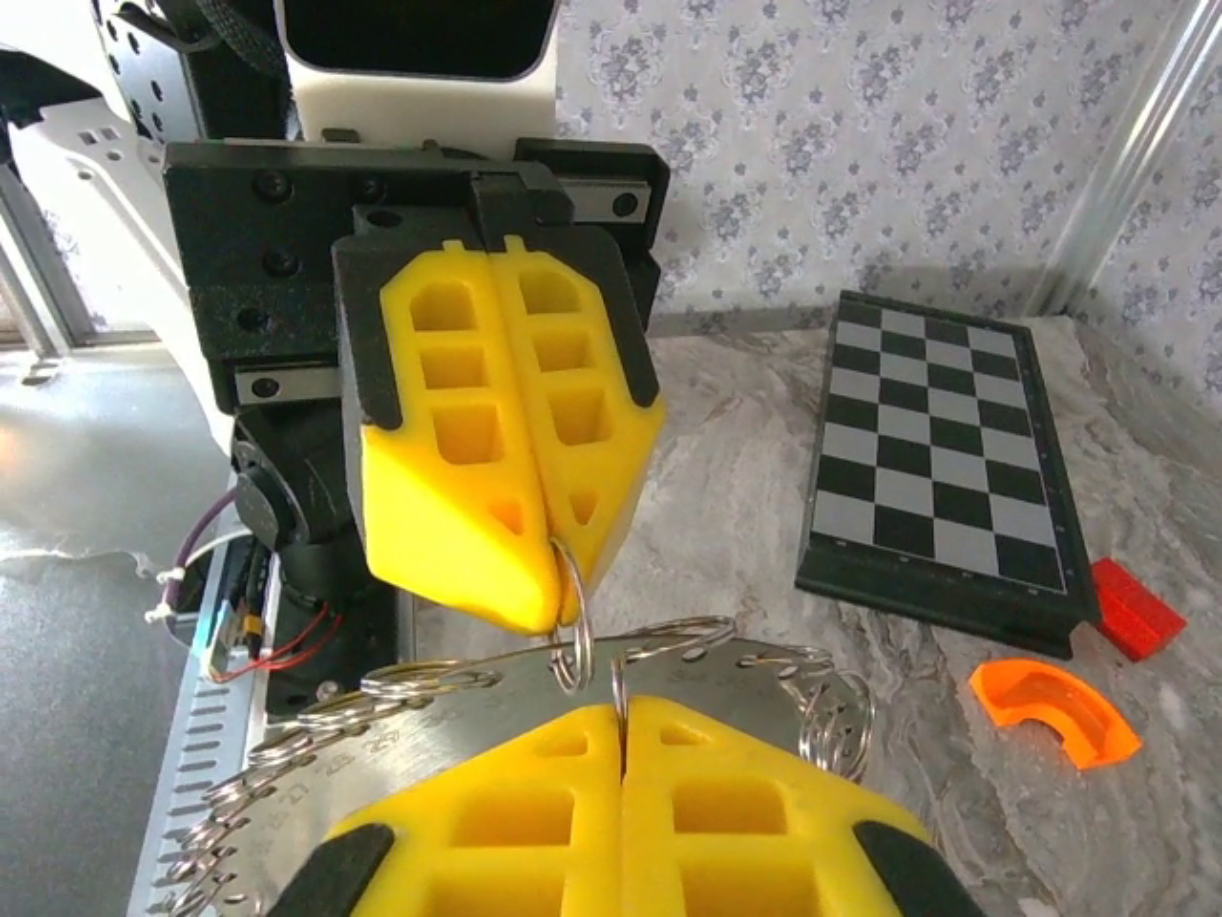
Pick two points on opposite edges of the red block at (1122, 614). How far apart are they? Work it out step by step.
Physical size ≈ 3.9 cm
Edges: (1105, 635), (1145, 588)
Size in the image = sqrt((1145 - 1105)^2 + (635 - 588)^2) = 62 px
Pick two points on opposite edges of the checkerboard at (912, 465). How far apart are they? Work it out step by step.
Physical size ≈ 18.1 cm
Edges: (817, 447), (1070, 497)
Size in the image = sqrt((1070 - 817)^2 + (497 - 447)^2) = 258 px
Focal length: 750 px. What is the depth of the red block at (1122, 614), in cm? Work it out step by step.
Distance = focal length * physical size / size in the image = 750 * 3.9 / 62 = 47.2 cm
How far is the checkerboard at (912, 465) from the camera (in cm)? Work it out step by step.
Distance = focal length * physical size / size in the image = 750 * 18.1 / 258 = 52.6 cm
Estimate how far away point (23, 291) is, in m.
0.601
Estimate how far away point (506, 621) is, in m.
0.119
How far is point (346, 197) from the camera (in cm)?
13.9
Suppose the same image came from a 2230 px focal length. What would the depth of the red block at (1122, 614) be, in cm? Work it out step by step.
Distance = focal length * physical size / size in the image = 2230 * 3.9 / 62 = 140.3 cm
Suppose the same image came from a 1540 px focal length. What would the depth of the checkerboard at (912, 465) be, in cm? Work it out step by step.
Distance = focal length * physical size / size in the image = 1540 * 18.1 / 258 = 108.0 cm
